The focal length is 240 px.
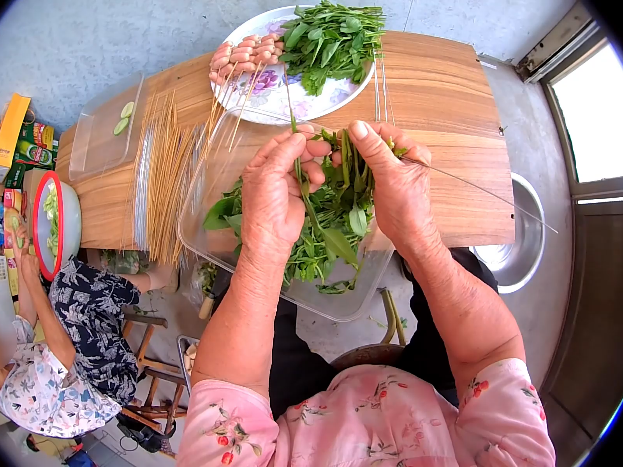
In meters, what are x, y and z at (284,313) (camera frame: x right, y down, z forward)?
(-0.045, 0.133, 0.383)

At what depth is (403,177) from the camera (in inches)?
7.08

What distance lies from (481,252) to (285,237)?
0.747 meters

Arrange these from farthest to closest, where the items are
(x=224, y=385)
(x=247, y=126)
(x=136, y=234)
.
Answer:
(x=136, y=234) → (x=247, y=126) → (x=224, y=385)

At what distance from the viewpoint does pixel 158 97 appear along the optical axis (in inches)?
17.99

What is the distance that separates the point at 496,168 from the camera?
0.376 meters

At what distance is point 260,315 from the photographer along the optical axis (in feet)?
0.779

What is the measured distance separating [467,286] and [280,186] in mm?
211

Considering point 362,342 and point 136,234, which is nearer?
point 136,234

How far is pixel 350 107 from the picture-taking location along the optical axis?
0.410 m

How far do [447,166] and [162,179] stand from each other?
23.54 inches

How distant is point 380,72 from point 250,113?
0.850 ft

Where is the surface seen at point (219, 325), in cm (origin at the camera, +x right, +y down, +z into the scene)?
(-9.8, 10.0, 23.3)

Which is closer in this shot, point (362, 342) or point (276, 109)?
point (276, 109)

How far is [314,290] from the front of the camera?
41.4 centimetres

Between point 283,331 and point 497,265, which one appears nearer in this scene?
point 283,331

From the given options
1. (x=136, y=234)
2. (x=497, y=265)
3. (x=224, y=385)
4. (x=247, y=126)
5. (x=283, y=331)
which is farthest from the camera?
(x=497, y=265)

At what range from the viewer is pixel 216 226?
1.285ft

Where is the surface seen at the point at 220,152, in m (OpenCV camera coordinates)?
(-0.172, -0.156, 0.415)

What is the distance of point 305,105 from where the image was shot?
416mm

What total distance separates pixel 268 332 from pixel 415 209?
199mm

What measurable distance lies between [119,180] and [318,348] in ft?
2.660

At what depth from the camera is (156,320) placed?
0.826 m
